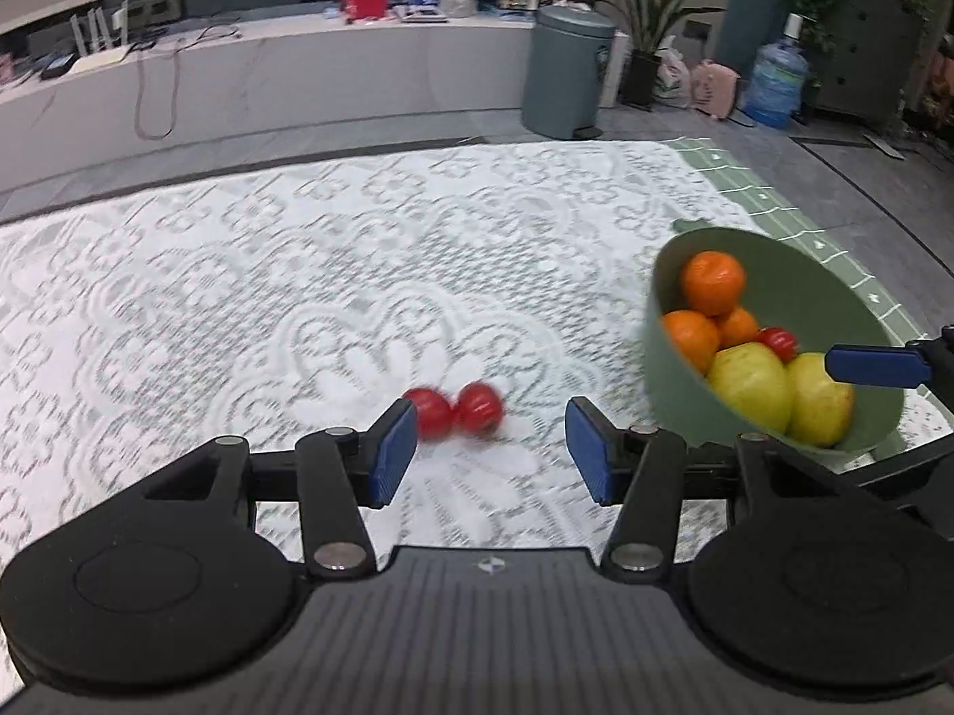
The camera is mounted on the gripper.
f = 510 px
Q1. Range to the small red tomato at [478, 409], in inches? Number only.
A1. 10.8

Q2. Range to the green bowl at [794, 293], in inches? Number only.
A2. 13.8

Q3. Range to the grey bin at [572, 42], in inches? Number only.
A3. 53.4

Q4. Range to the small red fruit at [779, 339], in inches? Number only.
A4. 12.1

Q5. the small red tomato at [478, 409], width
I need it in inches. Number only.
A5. 1.0

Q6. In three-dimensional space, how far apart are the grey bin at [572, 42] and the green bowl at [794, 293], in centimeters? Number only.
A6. 124.4

